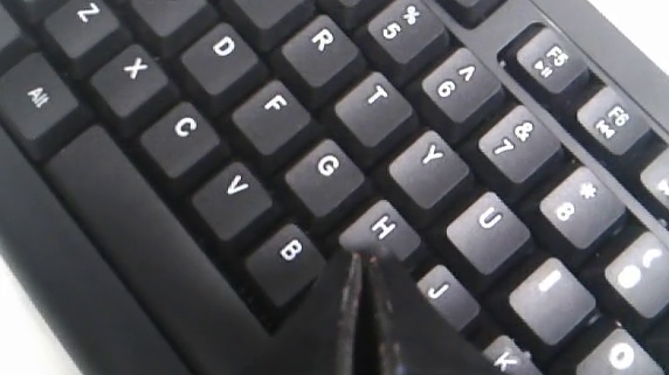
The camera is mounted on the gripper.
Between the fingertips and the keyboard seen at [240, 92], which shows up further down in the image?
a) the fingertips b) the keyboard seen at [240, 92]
a
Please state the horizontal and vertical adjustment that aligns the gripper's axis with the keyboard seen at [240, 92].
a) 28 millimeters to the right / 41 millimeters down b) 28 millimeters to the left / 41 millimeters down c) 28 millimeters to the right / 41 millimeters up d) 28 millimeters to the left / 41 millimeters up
d
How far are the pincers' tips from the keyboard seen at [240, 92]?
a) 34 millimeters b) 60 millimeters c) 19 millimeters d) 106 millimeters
b
